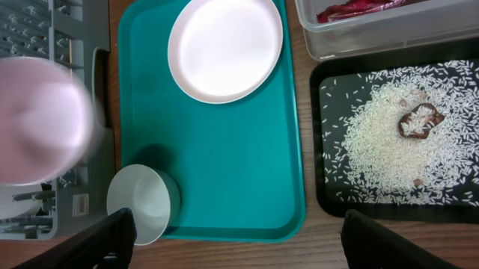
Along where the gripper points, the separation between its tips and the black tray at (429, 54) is 23 cm.
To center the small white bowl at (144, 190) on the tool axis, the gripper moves 16 cm to the left and 19 cm down.
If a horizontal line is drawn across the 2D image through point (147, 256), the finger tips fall above it.
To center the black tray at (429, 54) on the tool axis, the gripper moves 23 cm to the right and 4 cm up.
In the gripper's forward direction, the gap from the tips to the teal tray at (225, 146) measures 26 cm.
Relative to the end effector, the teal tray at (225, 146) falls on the left.
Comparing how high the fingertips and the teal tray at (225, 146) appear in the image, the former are lower.
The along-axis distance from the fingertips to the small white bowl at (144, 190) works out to 26 cm.
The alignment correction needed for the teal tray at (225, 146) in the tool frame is 2 cm to the left and 10 cm down.
